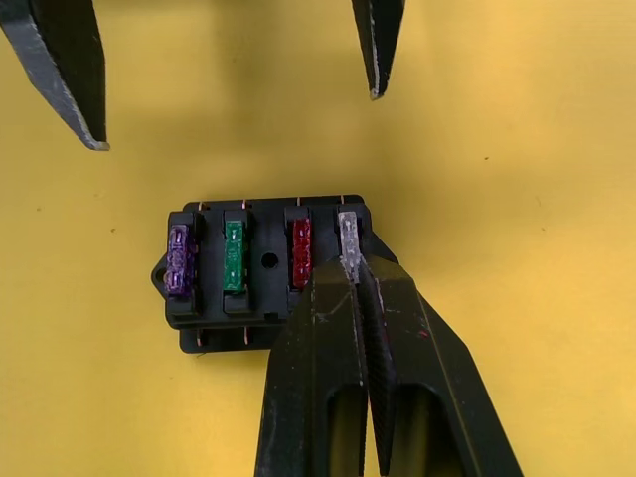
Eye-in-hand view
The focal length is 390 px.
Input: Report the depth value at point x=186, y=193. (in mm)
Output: 142 millimeters.
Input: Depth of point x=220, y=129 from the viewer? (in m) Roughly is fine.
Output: 0.15 meters.
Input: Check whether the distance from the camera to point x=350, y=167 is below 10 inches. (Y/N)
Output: Y.
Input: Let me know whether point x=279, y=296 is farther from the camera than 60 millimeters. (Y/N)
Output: Y.
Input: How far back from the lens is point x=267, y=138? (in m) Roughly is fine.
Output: 0.15 meters.
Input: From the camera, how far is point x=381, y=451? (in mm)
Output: 67 millimeters.
